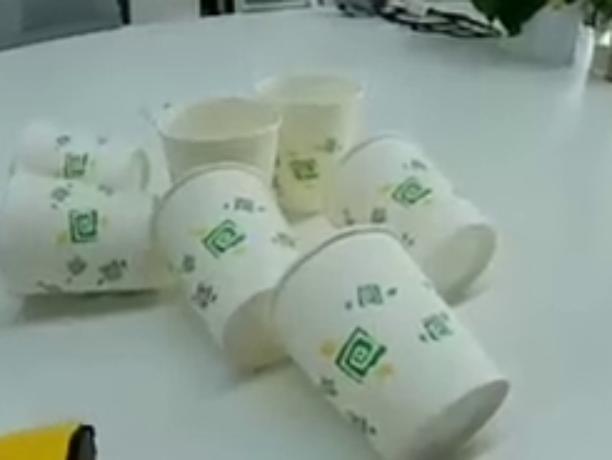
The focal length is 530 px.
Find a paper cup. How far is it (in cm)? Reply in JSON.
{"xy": [365, 323], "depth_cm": 18.6}
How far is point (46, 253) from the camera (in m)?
0.228
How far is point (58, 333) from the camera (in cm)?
23.6
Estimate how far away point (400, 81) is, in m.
0.677
